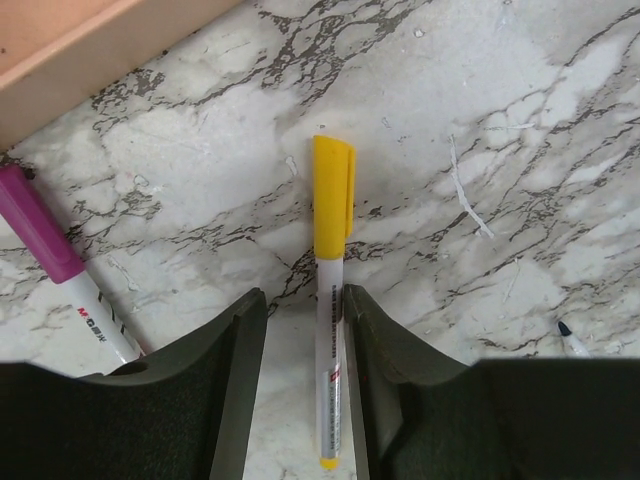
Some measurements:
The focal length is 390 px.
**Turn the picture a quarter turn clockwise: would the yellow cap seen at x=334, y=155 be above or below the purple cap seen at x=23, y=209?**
Below

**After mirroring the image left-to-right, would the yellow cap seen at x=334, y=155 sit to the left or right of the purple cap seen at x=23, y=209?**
Left

